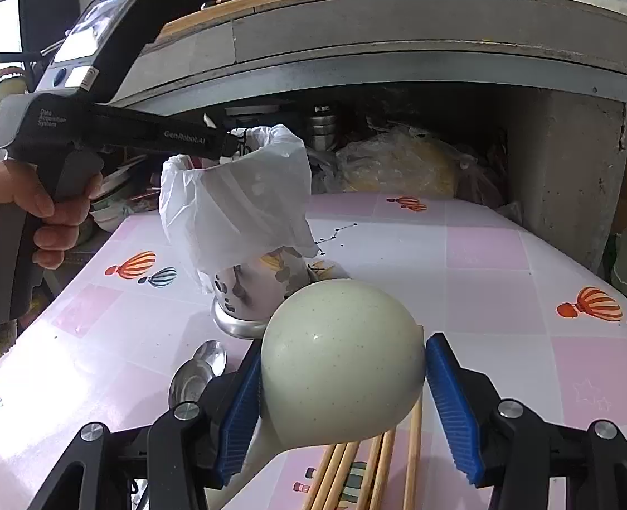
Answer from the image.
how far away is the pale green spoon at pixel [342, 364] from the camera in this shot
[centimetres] Approximately 10 cm.
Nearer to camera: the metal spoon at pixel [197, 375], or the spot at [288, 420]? The spot at [288, 420].
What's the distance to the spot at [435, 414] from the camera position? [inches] Approximately 9 in.
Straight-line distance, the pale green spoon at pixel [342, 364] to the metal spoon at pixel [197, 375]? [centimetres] Approximately 19 cm.
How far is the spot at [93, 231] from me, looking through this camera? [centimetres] Approximately 90 cm.
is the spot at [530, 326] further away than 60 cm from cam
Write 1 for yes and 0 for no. 0
